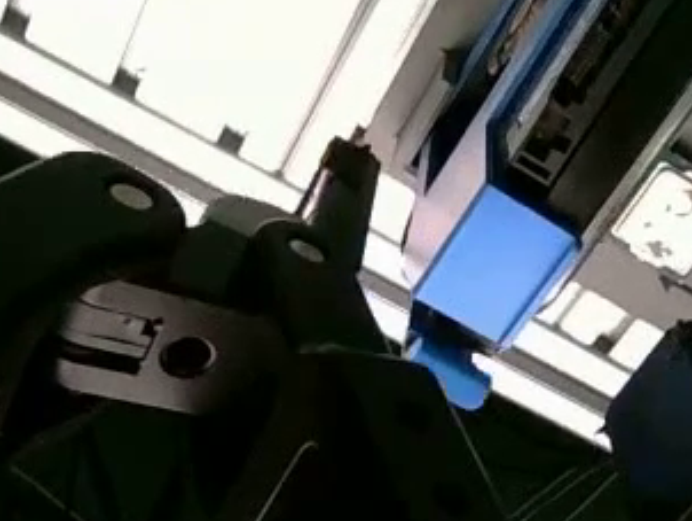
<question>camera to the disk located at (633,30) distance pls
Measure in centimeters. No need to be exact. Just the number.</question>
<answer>15</answer>
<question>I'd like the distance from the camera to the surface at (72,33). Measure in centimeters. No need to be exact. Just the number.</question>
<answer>32</answer>
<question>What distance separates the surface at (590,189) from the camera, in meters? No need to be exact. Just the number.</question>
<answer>0.16</answer>
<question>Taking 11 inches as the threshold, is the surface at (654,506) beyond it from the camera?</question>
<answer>No.</answer>
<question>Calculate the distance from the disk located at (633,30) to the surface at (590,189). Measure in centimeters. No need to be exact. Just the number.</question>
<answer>3</answer>
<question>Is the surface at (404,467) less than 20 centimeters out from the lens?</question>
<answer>Yes.</answer>
